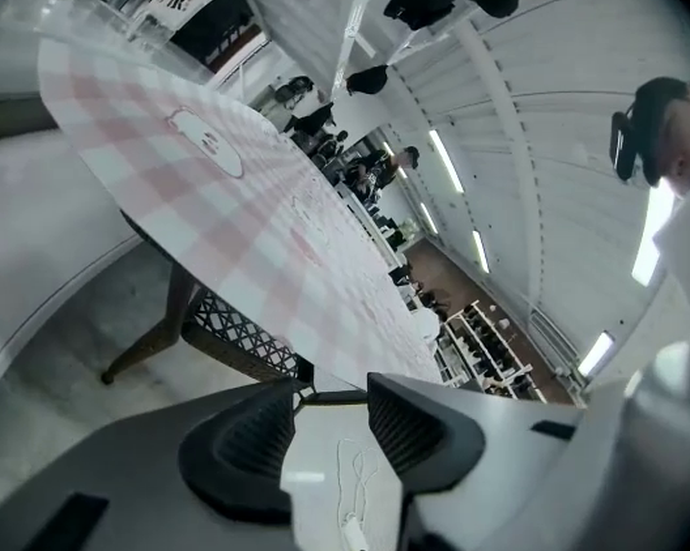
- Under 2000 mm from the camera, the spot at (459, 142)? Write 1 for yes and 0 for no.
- 0
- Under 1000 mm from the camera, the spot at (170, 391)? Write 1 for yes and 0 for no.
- 1
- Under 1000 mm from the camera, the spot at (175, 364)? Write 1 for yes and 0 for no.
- 1
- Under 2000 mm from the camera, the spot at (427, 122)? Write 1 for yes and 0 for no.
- 0
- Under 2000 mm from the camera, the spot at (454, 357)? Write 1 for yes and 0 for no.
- 0
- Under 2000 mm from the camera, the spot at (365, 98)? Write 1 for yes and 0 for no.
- 0
